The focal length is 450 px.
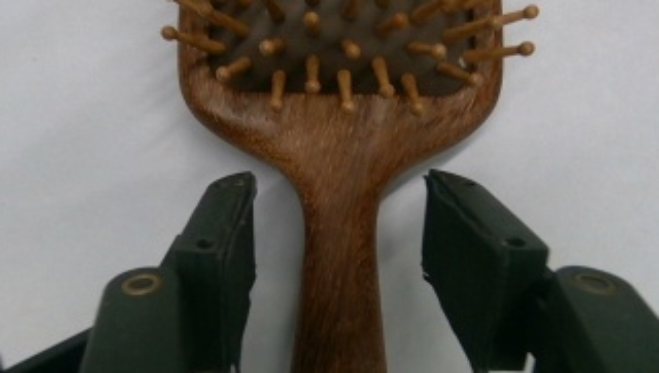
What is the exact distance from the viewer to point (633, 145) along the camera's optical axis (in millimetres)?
132

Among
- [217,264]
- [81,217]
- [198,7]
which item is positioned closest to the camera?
[217,264]

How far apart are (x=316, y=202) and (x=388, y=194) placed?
34mm

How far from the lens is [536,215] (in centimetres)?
12.6

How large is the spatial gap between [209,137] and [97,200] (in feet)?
0.113

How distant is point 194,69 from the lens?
0.316ft

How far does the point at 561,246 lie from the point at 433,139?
0.054 meters

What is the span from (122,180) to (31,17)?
0.185ft

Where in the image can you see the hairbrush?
(342, 141)

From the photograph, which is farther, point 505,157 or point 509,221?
point 505,157

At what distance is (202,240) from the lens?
0.232 ft

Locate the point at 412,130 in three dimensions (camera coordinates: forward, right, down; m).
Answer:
(0.098, 0.018, -0.012)

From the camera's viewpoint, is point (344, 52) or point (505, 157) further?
point (505, 157)

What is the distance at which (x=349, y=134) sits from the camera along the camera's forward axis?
0.096m

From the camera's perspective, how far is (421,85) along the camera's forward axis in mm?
98

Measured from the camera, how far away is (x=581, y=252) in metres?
0.125

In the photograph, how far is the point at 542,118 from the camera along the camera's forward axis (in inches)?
5.13

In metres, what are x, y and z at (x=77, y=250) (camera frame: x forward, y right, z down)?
(0.113, -0.067, 0.017)
